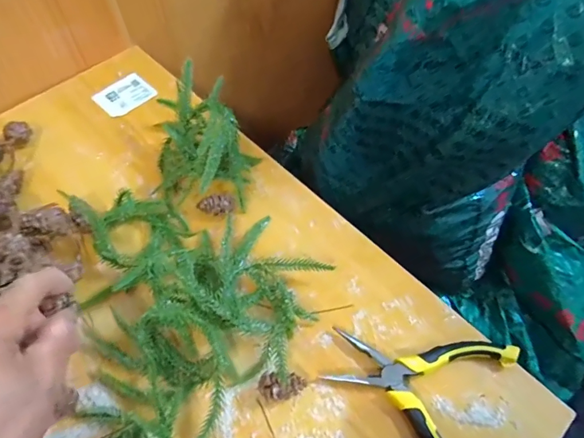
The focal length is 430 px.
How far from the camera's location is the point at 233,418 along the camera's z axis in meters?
0.319

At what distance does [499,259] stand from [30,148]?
670 mm

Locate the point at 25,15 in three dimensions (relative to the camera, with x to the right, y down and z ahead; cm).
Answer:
(-27.2, -20.8, 43.5)

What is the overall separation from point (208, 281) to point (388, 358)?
0.164 metres

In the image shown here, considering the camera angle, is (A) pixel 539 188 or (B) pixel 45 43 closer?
(B) pixel 45 43

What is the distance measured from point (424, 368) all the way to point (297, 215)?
0.173 metres

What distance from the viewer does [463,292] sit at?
27.46 inches

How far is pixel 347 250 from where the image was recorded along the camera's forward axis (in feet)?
1.286

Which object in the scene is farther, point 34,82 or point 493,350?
point 34,82

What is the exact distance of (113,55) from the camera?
1.729ft

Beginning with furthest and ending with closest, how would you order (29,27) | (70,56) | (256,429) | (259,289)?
1. (70,56)
2. (29,27)
3. (259,289)
4. (256,429)

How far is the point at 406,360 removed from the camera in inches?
13.01

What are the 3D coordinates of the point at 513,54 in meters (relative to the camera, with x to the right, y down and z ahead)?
(0.210, -0.156, 0.404)

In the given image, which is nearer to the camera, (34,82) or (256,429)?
(256,429)

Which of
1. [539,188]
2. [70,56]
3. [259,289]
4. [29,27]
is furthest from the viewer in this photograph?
[539,188]

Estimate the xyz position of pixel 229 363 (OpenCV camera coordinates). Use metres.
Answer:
(-0.049, 0.113, 0.332)

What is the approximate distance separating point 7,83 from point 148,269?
0.295 m

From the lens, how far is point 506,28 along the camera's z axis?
1.286 ft

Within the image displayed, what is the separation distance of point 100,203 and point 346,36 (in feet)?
1.697

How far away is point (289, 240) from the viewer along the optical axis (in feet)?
1.308

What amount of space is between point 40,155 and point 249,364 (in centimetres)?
31.0

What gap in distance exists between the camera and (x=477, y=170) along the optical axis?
506mm

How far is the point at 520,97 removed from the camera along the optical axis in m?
0.414
